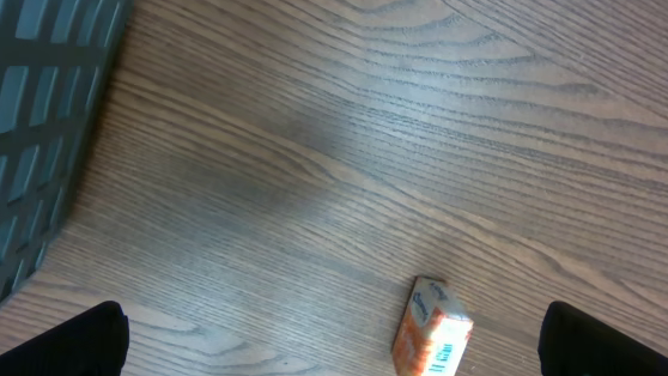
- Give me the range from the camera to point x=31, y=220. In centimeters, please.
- 19.8 centimeters.
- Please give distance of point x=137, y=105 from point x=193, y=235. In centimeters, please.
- 9.7 centimeters.
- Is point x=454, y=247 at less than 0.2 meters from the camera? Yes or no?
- No.
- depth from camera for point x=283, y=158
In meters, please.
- 0.271 meters.
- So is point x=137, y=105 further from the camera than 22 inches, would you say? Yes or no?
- No.
